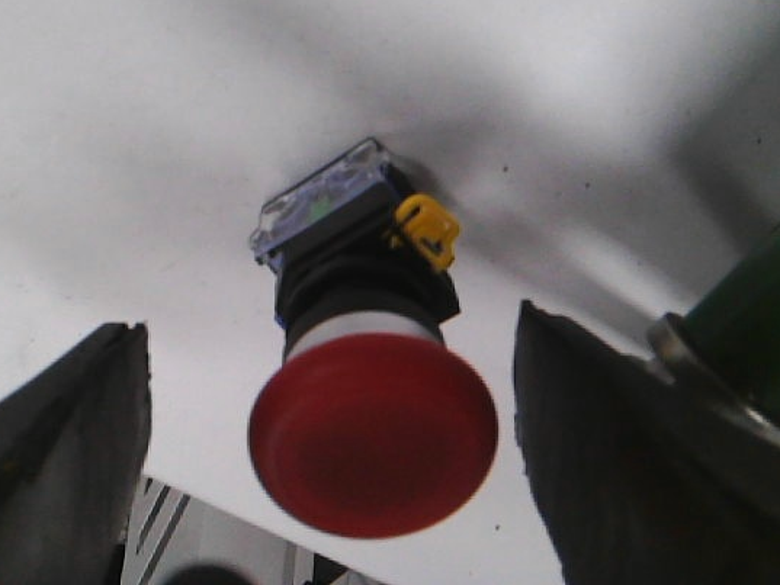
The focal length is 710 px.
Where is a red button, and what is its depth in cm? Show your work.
Position in the image: (374, 431)
Edges: (250, 435), (496, 435)
Apparent span = 496 − 250 = 246 px
True span ≈ 3.7 cm
Depth = focal length × true span / apparent span = 710 × 3.7 / 246 = 10.7 cm
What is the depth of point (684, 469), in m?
0.075
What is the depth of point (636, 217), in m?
0.177
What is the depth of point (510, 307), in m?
0.188
